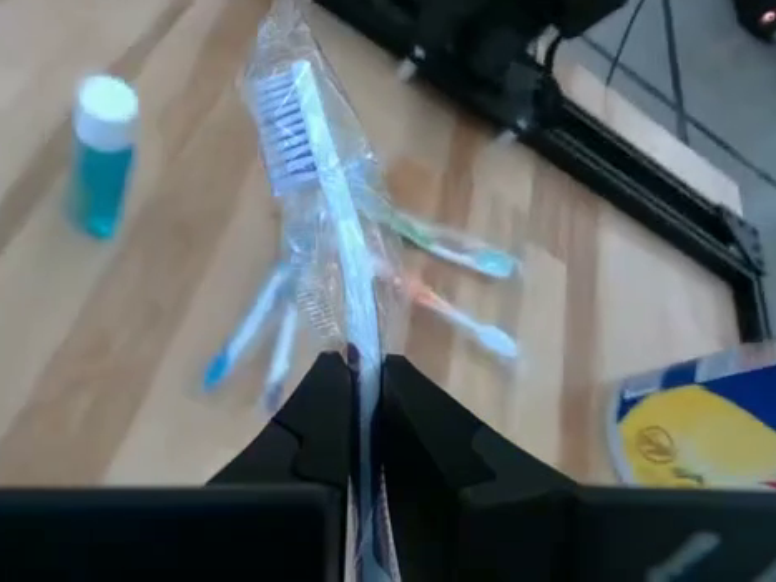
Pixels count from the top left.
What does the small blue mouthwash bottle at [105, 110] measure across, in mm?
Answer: Around 25 mm.
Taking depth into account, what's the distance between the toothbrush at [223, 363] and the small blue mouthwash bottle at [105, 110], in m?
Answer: Around 0.13 m.
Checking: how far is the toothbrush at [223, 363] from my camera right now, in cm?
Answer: Around 27 cm.
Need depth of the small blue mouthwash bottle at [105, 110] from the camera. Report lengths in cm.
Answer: Around 21 cm.
